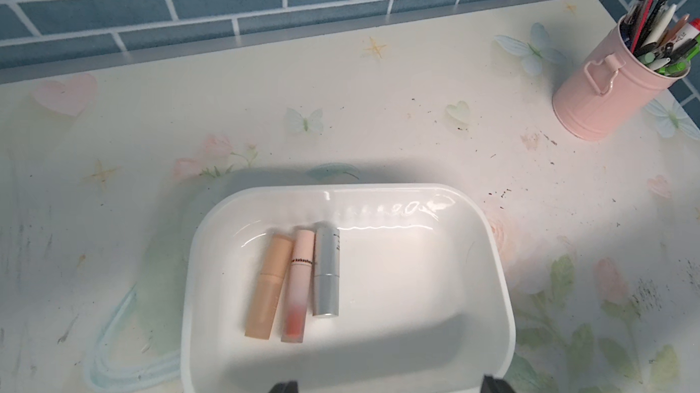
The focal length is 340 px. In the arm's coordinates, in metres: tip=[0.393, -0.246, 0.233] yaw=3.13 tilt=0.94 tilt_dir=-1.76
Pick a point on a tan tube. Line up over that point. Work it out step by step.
Tan tube: at (259, 320)
Spot straight below the gripper: (327, 376)
Gap right in the picture ≈ -0.059 m
Gap up in the picture ≈ 0.040 m
Picture right, in the arm's axes = (cos(yaw), sin(yaw)) = (cos(3.13), sin(3.13)) = (-1.000, 0.012)
Picture up, in the arm's axes = (-sin(yaw), cos(yaw)) = (-0.012, -1.000)
Move = gap right * picture right + gap up * picture up = -0.059 * (-1.000, 0.012) + 0.040 * (-0.012, -1.000) = (0.059, -0.041) m
Goal = tip + move = (0.393, -0.246) + (0.059, -0.041) = (0.452, -0.287) m
Distance to move = sqrt(0.059^2 + (-0.041)^2) = 0.072 m
Lined up before the move (within 0.02 m)? 0.072 >= 0.02, so no
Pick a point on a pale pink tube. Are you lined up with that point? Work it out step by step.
Pale pink tube: at (300, 271)
Spot straight below the gripper: (327, 376)
Gap right in the picture ≈ -0.031 m
Gap up in the picture ≈ 0.079 m
Picture right, in the arm's axes = (cos(yaw), sin(yaw)) = (cos(3.13), sin(3.13)) = (-1.000, 0.012)
Picture up, in the arm's axes = (-sin(yaw), cos(yaw)) = (-0.012, -1.000)
Move = gap right * picture right + gap up * picture up = -0.031 * (-1.000, 0.012) + 0.079 * (-0.012, -1.000) = (0.030, -0.079) m
Goal = tip + move = (0.393, -0.246) + (0.030, -0.079) = (0.423, -0.325) m
Distance to move = sqrt(0.030^2 + (-0.079)^2) = 0.085 m
Lined up (within 0.02 m)? 0.085 >= 0.02, so no
